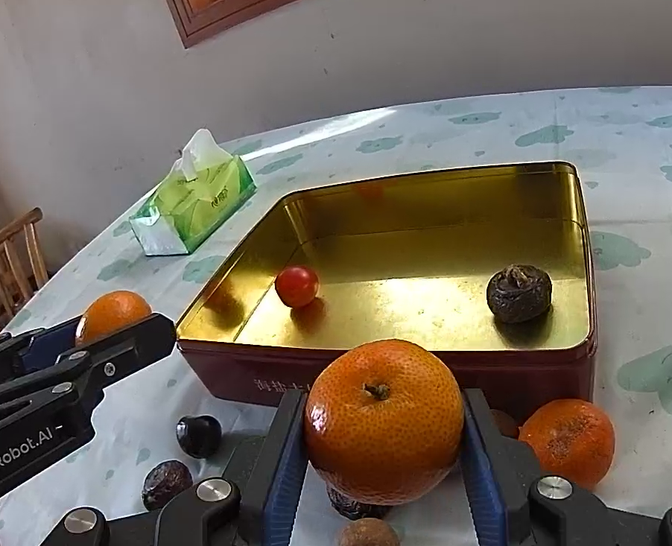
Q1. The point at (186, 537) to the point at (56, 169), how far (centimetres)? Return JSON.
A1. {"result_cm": 193.6}

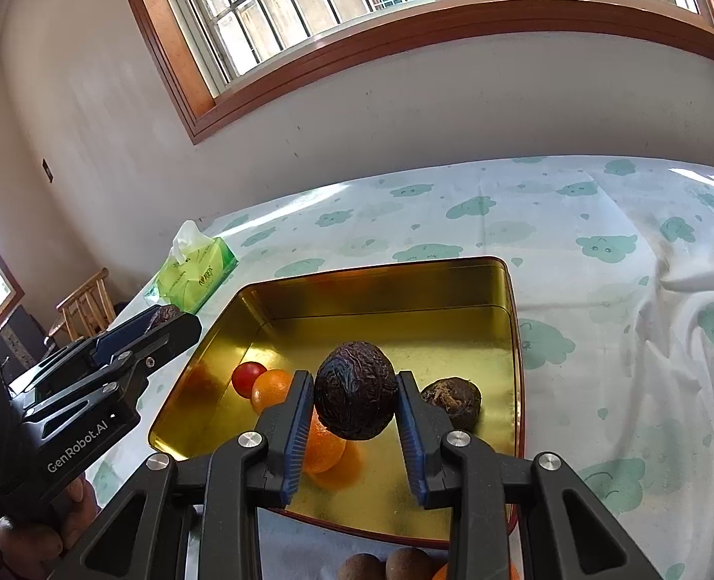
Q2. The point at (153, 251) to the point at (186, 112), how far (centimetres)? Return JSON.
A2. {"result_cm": 87.9}

